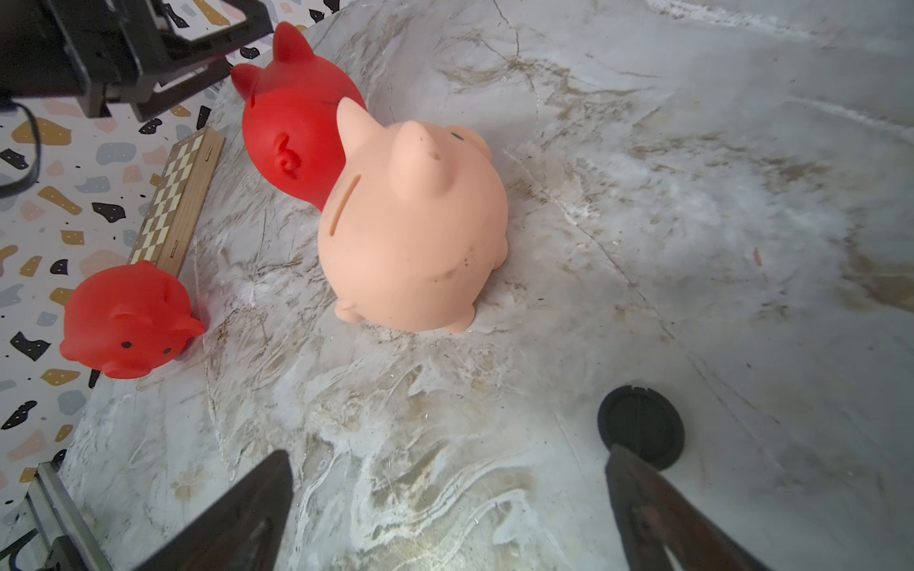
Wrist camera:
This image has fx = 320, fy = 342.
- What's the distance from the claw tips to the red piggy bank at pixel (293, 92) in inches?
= 10
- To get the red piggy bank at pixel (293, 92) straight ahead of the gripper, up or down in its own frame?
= up
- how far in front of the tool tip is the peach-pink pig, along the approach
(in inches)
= 3
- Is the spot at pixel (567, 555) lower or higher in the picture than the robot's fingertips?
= lower
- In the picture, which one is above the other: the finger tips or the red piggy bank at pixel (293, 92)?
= the red piggy bank at pixel (293, 92)
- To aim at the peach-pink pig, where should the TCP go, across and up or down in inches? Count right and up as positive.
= (-1, 2)
